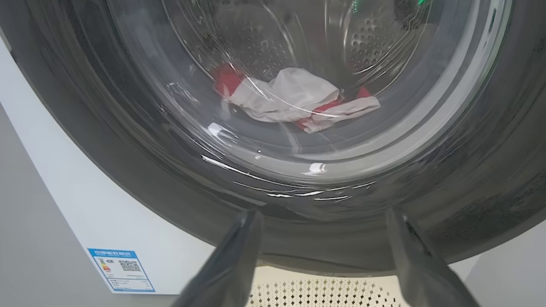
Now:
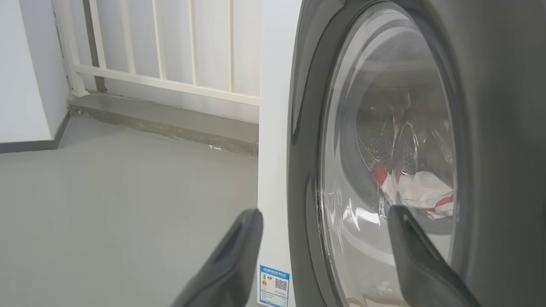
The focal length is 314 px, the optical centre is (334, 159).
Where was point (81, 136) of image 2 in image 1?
out of view
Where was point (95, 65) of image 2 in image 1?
out of view
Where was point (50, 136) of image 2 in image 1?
out of view
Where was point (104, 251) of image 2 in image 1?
out of view
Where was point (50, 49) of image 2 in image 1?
out of view
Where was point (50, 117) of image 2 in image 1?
out of view
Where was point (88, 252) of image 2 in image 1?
out of view
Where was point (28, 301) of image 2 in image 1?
out of view
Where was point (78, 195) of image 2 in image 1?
out of view
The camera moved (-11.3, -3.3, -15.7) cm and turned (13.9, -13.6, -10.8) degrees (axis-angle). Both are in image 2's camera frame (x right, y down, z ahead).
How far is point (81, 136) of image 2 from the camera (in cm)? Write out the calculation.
Same point in image 1: out of view, so can't triangulate
Depth ≈ 124.4 cm
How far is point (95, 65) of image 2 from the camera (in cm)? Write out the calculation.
Same point in image 1: out of view, so can't triangulate
Depth ≈ 123.1 cm
